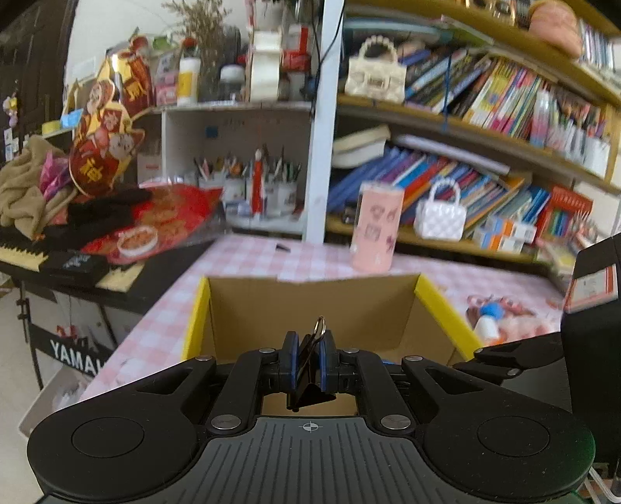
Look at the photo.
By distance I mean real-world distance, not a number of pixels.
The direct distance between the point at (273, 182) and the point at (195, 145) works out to 28.4 cm.
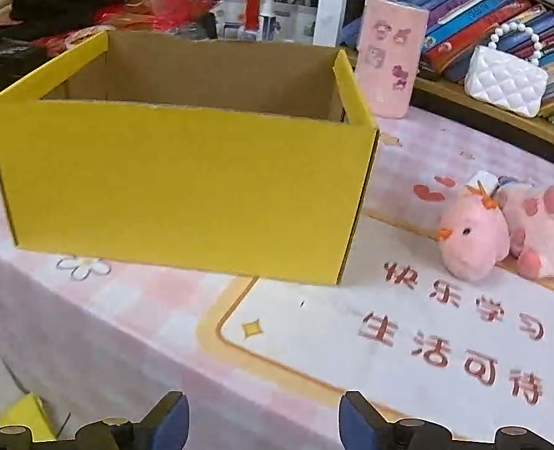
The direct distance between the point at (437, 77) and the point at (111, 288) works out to 63.4 cm.
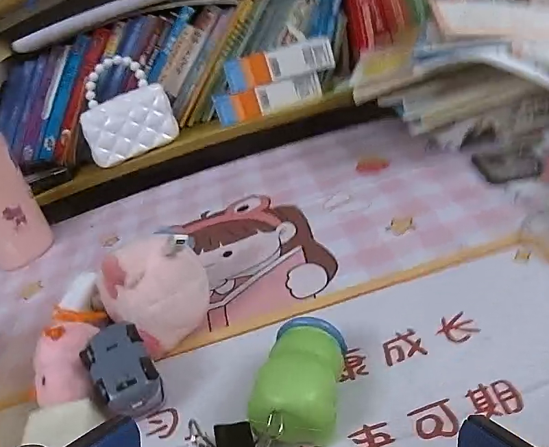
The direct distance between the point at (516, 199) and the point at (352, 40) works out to 39.6 cm.
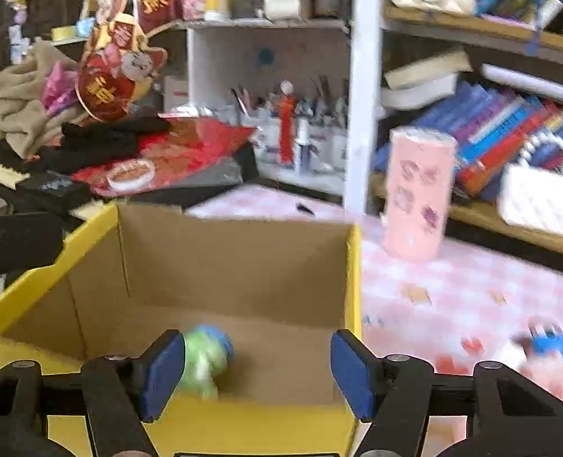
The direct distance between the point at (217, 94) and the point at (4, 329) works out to 77.5 cm.
